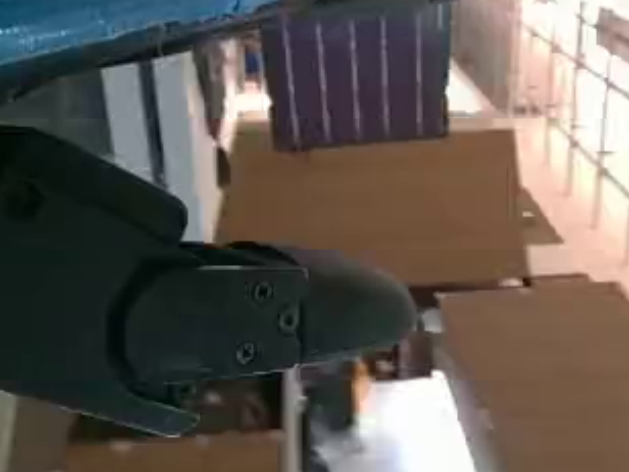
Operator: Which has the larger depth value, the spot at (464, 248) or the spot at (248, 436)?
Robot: The spot at (464, 248)
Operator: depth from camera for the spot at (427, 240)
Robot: Approximately 9.6 ft
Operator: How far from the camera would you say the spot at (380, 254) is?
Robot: Approximately 9.5 ft
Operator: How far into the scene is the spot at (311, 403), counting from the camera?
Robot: Approximately 9.0 ft
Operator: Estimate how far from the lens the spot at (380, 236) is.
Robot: Approximately 9.6 ft
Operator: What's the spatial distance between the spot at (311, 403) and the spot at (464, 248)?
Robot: Approximately 2.6 ft
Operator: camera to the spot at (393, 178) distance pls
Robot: Approximately 9.7 ft
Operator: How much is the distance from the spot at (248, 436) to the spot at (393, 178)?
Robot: Approximately 3.5 ft
